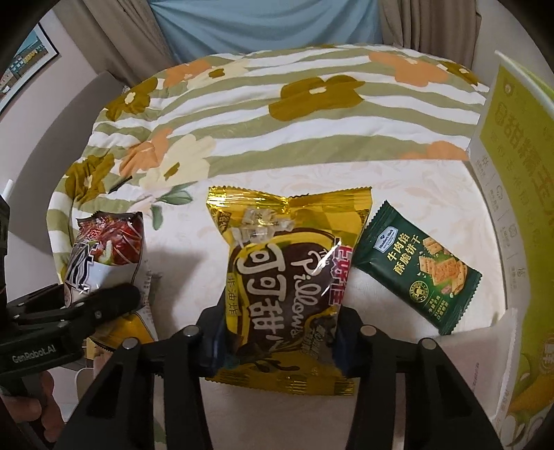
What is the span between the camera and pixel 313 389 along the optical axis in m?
0.08

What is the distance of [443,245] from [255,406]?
6.49 inches

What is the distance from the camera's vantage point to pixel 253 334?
7.8 cm

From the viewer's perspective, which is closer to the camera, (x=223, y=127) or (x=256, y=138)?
(x=256, y=138)

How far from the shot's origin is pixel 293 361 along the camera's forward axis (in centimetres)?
8.1

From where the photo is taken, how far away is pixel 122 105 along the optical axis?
64.1 centimetres

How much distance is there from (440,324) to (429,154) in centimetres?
40.8

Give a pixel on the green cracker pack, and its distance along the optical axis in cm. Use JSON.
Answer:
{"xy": [419, 263], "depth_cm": 10.7}

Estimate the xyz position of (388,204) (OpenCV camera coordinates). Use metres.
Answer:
(0.075, -0.021, 0.128)

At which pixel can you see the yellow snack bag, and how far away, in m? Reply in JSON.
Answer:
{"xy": [284, 277], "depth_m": 0.078}

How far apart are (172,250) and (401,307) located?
7.02 inches

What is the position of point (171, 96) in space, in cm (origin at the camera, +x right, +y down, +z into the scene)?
(-44.8, -59.4, 67.8)

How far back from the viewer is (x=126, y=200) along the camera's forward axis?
522mm

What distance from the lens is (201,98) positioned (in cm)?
60.8

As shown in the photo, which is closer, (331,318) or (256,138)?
(331,318)

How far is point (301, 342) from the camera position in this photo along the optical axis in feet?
0.26

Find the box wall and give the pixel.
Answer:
(512,173)

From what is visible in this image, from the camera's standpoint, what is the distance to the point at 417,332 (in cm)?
9.7

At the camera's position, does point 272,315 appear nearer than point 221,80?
Yes

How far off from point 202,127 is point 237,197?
586mm
